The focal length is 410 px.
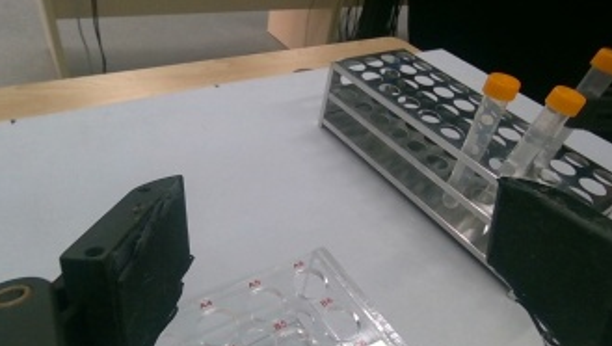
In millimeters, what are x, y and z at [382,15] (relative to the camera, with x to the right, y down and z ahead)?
(284, -587, 1546)

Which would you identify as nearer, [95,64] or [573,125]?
[573,125]

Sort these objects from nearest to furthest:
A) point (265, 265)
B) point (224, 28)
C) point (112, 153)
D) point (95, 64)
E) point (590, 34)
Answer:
point (265, 265), point (112, 153), point (590, 34), point (95, 64), point (224, 28)

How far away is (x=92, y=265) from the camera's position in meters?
0.062

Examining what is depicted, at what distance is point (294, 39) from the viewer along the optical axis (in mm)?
2117

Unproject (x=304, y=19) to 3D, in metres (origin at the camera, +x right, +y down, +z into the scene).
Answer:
(-0.010, -0.730, 1.964)

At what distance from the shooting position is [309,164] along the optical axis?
14.87 inches

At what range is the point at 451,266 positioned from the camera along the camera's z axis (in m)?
0.308

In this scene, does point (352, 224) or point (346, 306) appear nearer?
point (346, 306)

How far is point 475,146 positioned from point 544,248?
0.227 meters

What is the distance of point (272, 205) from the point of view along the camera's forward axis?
32.8 centimetres

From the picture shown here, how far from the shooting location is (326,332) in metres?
0.173

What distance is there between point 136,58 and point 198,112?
5.649 feet

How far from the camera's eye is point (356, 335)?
0.567 ft

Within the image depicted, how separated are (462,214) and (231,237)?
181 millimetres

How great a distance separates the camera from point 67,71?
1.547 meters

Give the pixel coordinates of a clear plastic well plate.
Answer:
[294, 337]

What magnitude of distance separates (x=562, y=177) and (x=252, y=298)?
0.241m
